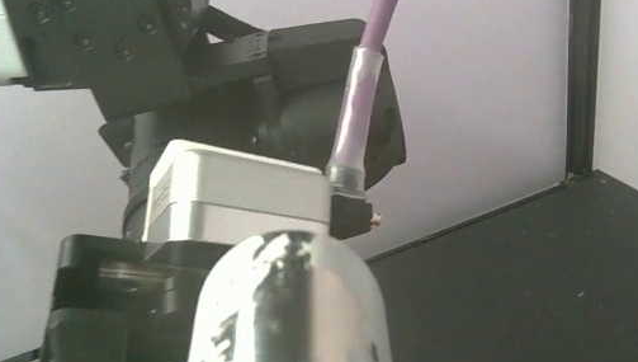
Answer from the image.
Input: Need to know how much deeper the surface at column 316, row 5 is than the surface at column 175, row 61. Use cm. A rough figure will do. Just the number.
Output: 41
Input: distance camera the surface at column 140, row 128
Use cm. A rough figure will do. Just the number.
Output: 25
Input: How far does the surface at column 142, row 136 lie from the point of view of this shot in cm? A rough figure will do. Just the number.
Output: 25
Input: Which has the larger distance to the camera, the surface at column 105, row 98 or the surface at column 371, row 252?
Output: surface at column 371, row 252
Input: So how far is the surface at column 140, row 128 from the surface at column 316, row 5 in cm? A rough figure will do. Just the number.
Output: 43
Input: Give an estimate of the distance between the surface at column 371, row 252 and the surface at column 10, row 8. Use cm. A rough figure will do. Just the number.
Output: 63
Input: I'd like to know the distance between the surface at column 142, row 136 and the surface at column 105, row 98. Use cm. A rough figure will do. Just the number.
Output: 2
